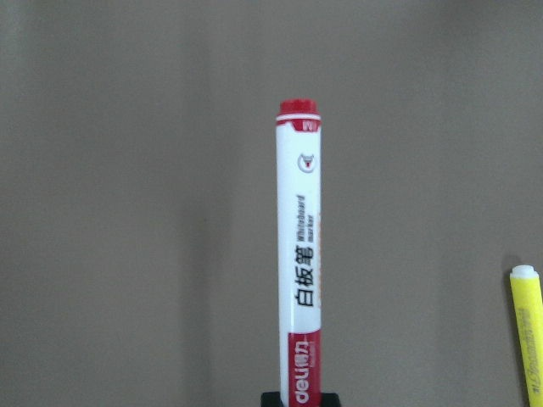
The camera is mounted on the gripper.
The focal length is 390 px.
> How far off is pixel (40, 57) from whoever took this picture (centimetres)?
24.1
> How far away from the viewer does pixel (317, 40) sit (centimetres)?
24.6
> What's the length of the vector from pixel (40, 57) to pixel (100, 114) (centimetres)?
5.1
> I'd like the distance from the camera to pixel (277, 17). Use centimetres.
24.5
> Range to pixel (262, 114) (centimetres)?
24.5
